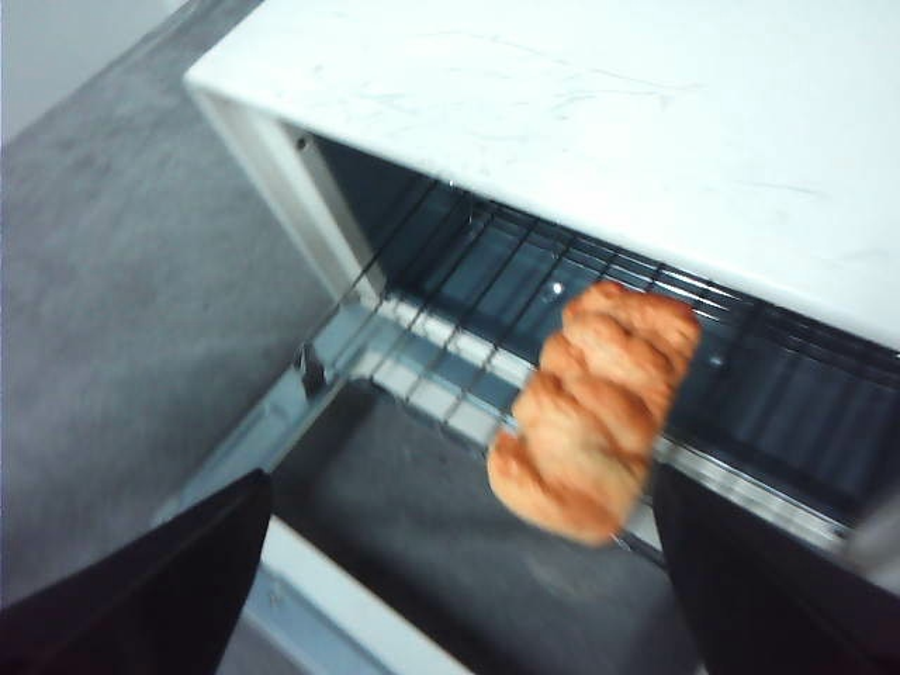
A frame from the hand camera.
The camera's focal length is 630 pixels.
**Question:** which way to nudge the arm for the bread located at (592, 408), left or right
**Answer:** right

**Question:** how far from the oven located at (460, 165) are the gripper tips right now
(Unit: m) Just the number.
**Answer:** 0.103

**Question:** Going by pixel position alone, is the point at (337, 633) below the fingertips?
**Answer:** yes

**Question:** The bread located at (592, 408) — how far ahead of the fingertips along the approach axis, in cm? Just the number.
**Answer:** 10.0

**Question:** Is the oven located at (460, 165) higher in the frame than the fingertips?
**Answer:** yes

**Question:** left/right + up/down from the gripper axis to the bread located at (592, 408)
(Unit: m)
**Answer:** right 0.047, then down 0.035

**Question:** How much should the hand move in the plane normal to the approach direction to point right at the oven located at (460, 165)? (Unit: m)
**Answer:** left 0.001, then up 0.051

